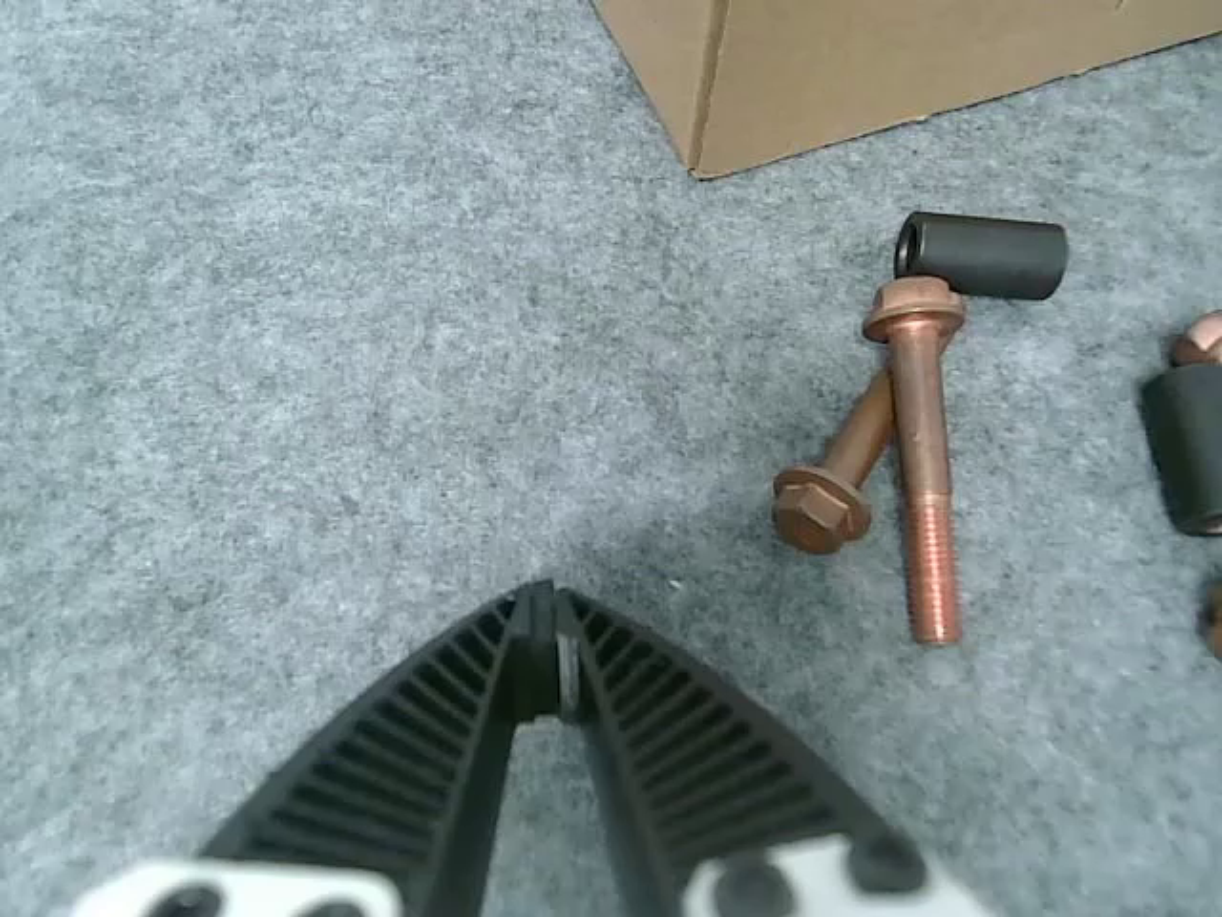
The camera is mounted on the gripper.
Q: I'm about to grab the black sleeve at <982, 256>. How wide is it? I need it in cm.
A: 1.8 centimetres.
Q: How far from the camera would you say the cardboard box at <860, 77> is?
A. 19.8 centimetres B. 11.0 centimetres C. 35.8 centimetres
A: A.
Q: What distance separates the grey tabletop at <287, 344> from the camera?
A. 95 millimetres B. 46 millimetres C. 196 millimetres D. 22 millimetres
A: C.
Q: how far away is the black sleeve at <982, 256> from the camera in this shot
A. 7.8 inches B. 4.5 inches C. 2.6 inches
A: A.
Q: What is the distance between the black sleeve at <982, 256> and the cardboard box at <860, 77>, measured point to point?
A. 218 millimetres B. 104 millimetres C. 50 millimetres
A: C.
